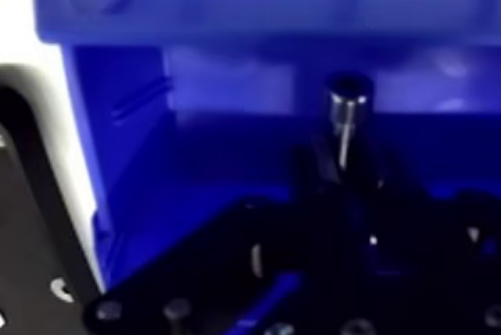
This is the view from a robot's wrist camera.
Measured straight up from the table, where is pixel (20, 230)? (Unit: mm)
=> Approx. 0 mm
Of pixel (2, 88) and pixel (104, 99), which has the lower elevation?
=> Pixel (2, 88)
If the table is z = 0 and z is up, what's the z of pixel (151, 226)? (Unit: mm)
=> Approx. 27 mm
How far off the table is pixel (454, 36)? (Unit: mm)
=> Approx. 73 mm
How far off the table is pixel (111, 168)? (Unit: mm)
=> Approx. 27 mm
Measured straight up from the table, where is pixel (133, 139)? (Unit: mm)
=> Approx. 17 mm
